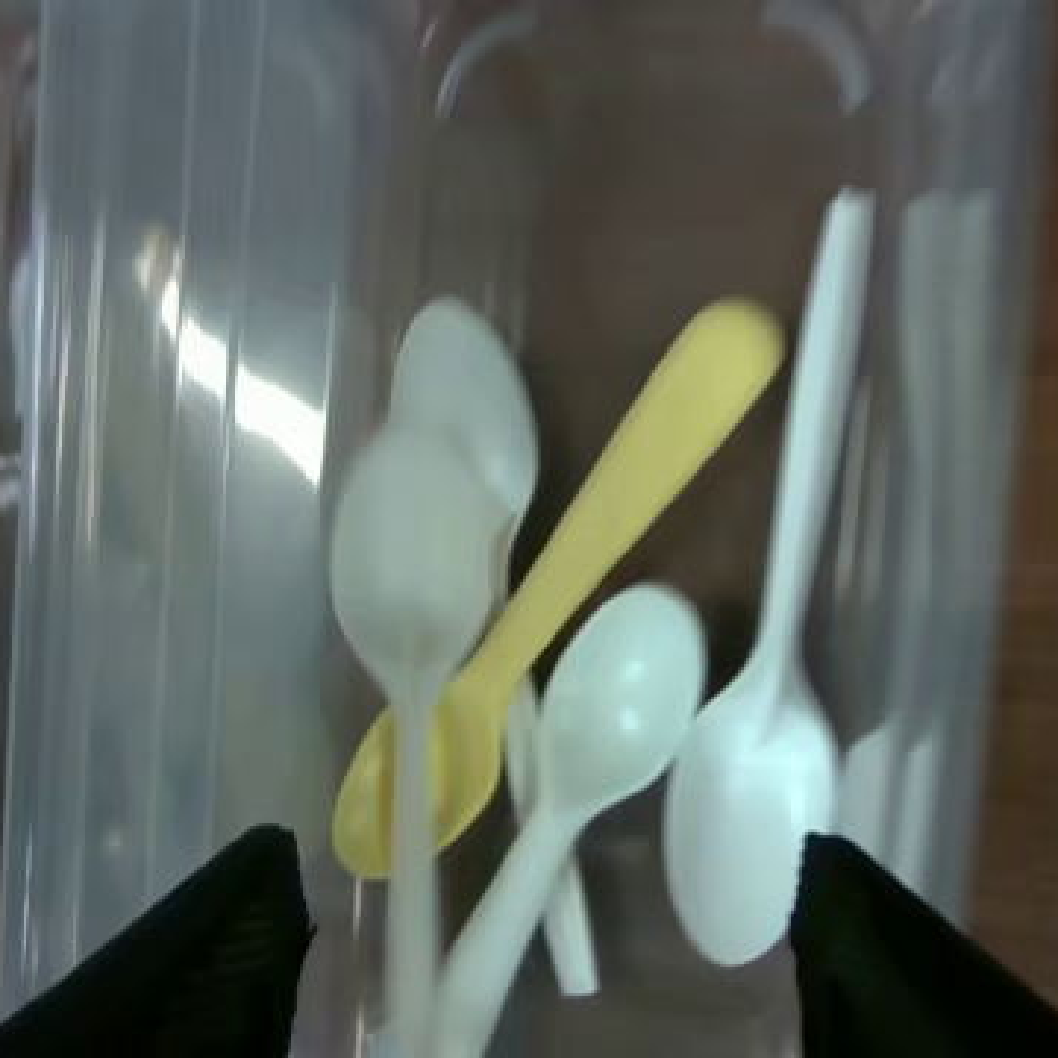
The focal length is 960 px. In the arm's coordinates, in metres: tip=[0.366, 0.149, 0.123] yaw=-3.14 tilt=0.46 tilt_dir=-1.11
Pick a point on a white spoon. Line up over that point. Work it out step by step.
White spoon: pixel (630, 671)
Going straight down, the gripper lands at: (665, 678)
Gap right in the image ~ -0.008 m
Gap up in the image ~ 0.001 m
Image right, in the arm's axes = (cos(yaw), sin(yaw)) = (cos(-3.14), sin(-3.14)) = (-1.000, -0.002)
Image up, in the arm's axes = (-sin(yaw), cos(yaw)) = (0.002, -1.000)
Move = gap right * image right + gap up * image up = -0.008 * (-1.000, -0.002) + 0.001 * (0.002, -1.000) = (0.008, -0.001) m
Goal = tip + move = (0.366, 0.149) + (0.008, -0.001) = (0.374, 0.148) m
Distance to move = sqrt(0.008**2 + (-0.001)**2) = 0.008 m
Lined up already (within 0.02 m)? 0.008 < 0.02, so yes
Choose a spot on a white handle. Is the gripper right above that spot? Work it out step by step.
White handle: pixel (839, 277)
Going straight down, the gripper lands at: (665, 678)
Gap right in the image ~ 0.036 m
Gap up in the image ~ 0.088 m
Image right, in the arm's axes = (cos(yaw), sin(yaw)) = (cos(-3.14), sin(-3.14)) = (-1.000, -0.002)
Image up, in the arm's axes = (-sin(yaw), cos(yaw)) = (0.002, -1.000)
Move = gap right * image right + gap up * image up = 0.036 * (-1.000, -0.002) + 0.088 * (0.002, -1.000) = (-0.036, -0.088) m
Goal = tip + move = (0.366, 0.149) + (-0.036, -0.088) = (0.330, 0.061) m
Distance to move = sqrt((-0.036)**2 + (-0.088)**2) = 0.095 m
Lined up (within 0.02 m)? 0.095 >= 0.02, so no
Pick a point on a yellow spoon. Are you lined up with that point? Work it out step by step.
Yellow spoon: pixel (721, 362)
Going straight down, the gripper lands at: (665, 678)
Gap right in the image ~ 0.011 m
Gap up in the image ~ 0.069 m
Image right, in the arm's axes = (cos(yaw), sin(yaw)) = (cos(-3.14), sin(-3.14)) = (-1.000, -0.002)
Image up, in the arm's axes = (-sin(yaw), cos(yaw)) = (0.002, -1.000)
Move = gap right * image right + gap up * image up = 0.011 * (-1.000, -0.002) + 0.069 * (0.002, -1.000) = (-0.011, -0.069) m
Goal = tip + move = (0.366, 0.149) + (-0.011, -0.069) = (0.355, 0.080) m
Distance to move = sqrt((-0.011)**2 + (-0.069)**2) = 0.070 m
Lined up (within 0.02 m)? 0.070 >= 0.02, so no
